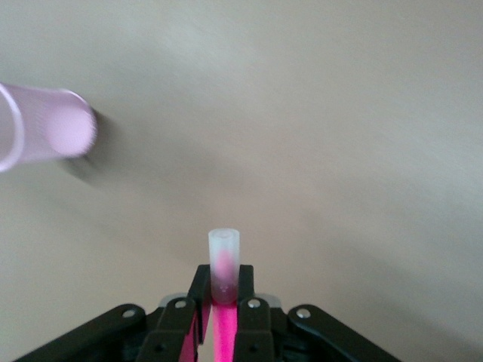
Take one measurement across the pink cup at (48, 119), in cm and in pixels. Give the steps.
Real span ≈ 7.6 cm
Opposite edges: (48, 89), (48, 159)
Span in pixels = 159 − 89 = 70 px
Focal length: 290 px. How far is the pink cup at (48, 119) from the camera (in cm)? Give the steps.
Depth = focal length × real span ÷ span in pixels = 290 × 7.6 ÷ 70 = 31.5 cm
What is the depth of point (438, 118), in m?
0.27
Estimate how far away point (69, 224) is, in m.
0.40
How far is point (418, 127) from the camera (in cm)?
27.3
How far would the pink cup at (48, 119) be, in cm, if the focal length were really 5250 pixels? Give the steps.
Depth = focal length × real span ÷ span in pixels = 5250 × 7.6 ÷ 70 = 570.0 cm
